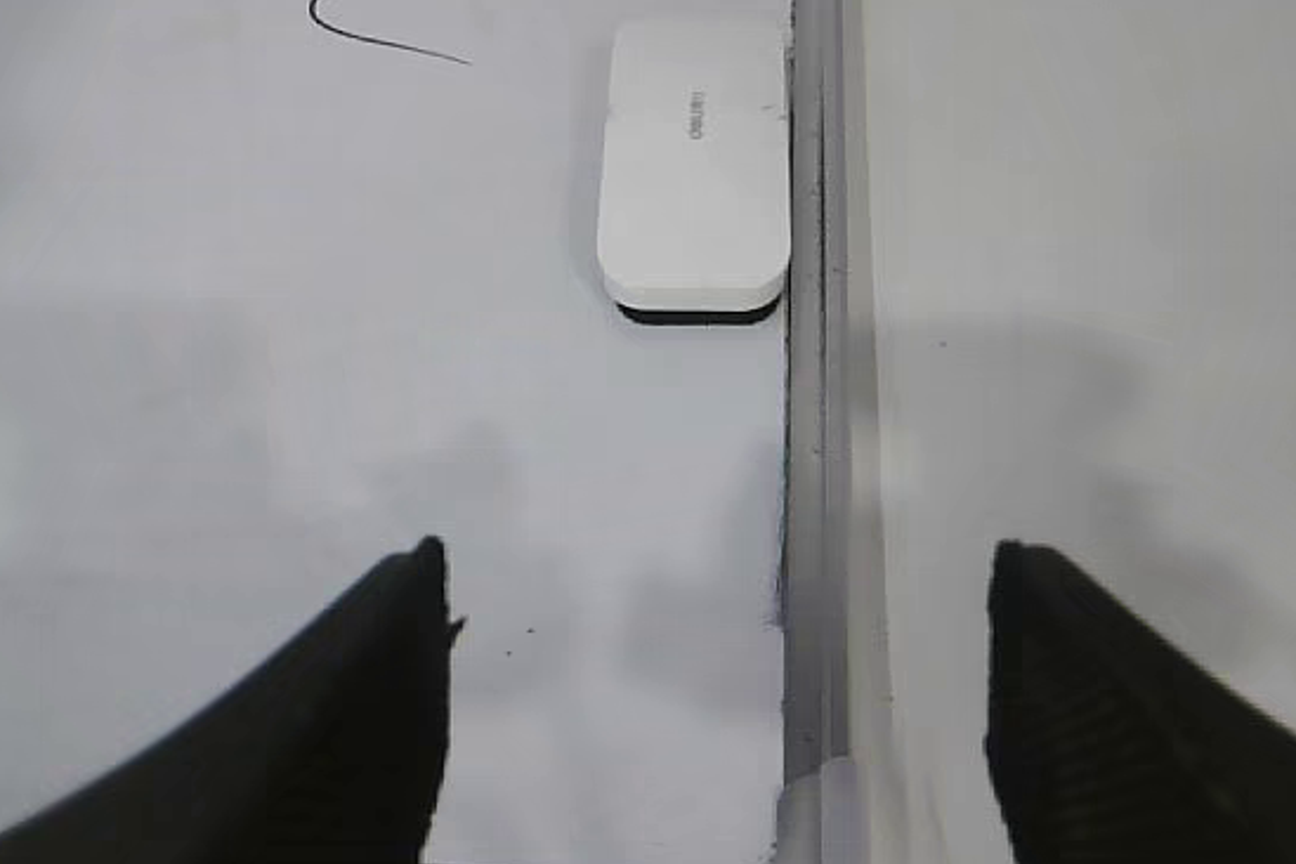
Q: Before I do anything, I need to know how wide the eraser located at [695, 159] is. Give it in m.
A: 0.065 m
